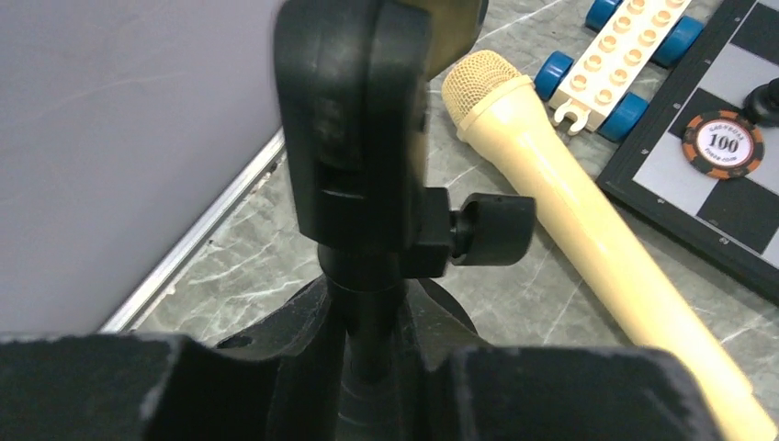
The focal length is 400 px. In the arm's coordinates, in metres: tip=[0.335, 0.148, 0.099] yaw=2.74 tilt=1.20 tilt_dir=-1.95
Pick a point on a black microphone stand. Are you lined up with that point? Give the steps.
Black microphone stand: pixel (354, 138)
Where the gripper would land if it went straight down: (372, 269)
Error right in the image ≈ 0.005 m, ignoring height (the point only appears left of the landing spot because of the viewpoint)
Error up in the image ≈ 0.005 m
Image right, in the arm's axes = (cos(yaw), sin(yaw)) = (cos(2.74), sin(2.74)) = (-0.920, 0.391)
Image up, in the arm's axes = (-sin(yaw), cos(yaw)) = (-0.391, -0.920)
Move = error right * image right + error up * image up = 0.005 * (-0.920, 0.391) + 0.005 * (-0.391, -0.920) = (-0.007, -0.003) m
Goal = tip + move = (0.335, 0.148) + (-0.007, -0.003) = (0.328, 0.145) m
Length of the move = sqrt((-0.007)^2 + (-0.003)^2) = 0.008 m
Lined up (within 0.02 m)? 0.008 < 0.02, so yes
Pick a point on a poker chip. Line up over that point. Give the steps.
Poker chip: pixel (723, 144)
Where the gripper would land if it went straight down: (372, 269)
Error right in the image ≈ 0.184 m
Error up in the image ≈ 0.078 m
Image right, in the arm's axes = (cos(yaw), sin(yaw)) = (cos(2.74), sin(2.74)) = (-0.920, 0.391)
Image up, in the arm's axes = (-sin(yaw), cos(yaw)) = (-0.391, -0.920)
Move = error right * image right + error up * image up = 0.184 * (-0.920, 0.391) + 0.078 * (-0.391, -0.920) = (-0.200, 0.000) m
Goal = tip + move = (0.335, 0.148) + (-0.200, 0.000) = (0.135, 0.148) m
Length of the move = sqrt((-0.200)^2 + 0.000^2) = 0.200 m
Lined up before moving (within 0.02 m)? 0.200 >= 0.02, so no
